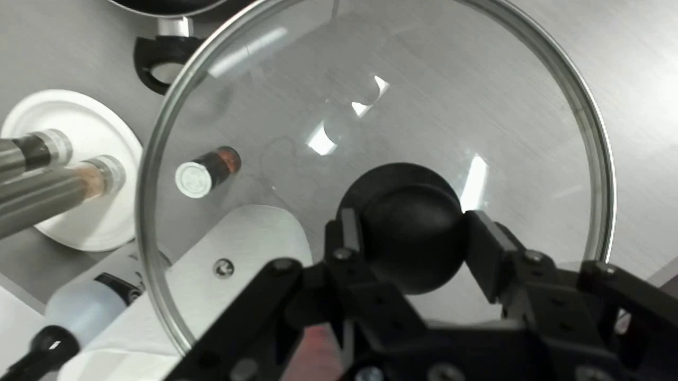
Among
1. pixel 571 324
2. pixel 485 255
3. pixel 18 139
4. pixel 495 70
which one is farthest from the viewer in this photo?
pixel 18 139

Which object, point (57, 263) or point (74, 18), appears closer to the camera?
point (74, 18)

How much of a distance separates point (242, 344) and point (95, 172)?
1.647 ft

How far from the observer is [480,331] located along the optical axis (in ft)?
0.315

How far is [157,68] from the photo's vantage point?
385 millimetres

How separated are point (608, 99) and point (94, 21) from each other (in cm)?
60.9

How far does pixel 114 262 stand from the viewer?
49.3 centimetres

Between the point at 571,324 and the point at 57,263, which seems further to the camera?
the point at 57,263

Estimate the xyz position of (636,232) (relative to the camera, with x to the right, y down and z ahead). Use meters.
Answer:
(0.346, 0.047, 0.455)

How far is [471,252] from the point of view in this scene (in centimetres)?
16.1

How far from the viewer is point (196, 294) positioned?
20.7 centimetres

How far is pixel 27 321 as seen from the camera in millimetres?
630

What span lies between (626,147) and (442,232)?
1.281ft

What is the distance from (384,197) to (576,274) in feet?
0.238

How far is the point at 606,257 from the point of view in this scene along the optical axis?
0.216 metres

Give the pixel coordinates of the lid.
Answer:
(391, 132)

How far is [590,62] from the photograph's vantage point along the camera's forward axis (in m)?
0.411

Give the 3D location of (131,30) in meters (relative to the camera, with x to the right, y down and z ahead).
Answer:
(-0.258, -0.200, 0.481)
